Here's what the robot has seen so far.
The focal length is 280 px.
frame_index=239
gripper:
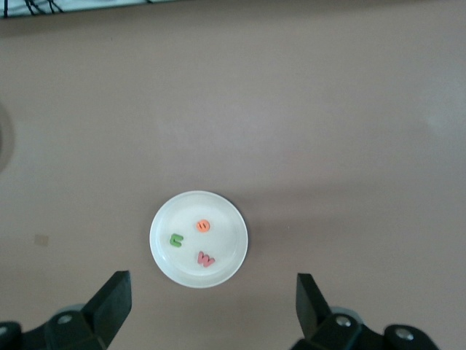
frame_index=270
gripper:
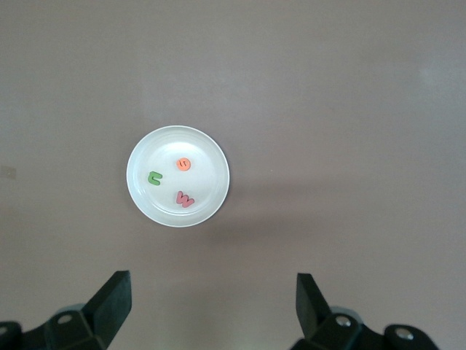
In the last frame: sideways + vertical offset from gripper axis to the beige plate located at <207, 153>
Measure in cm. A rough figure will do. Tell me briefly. 4 centimeters left and 6 centimeters up to line up with the beige plate located at <207, 153>.
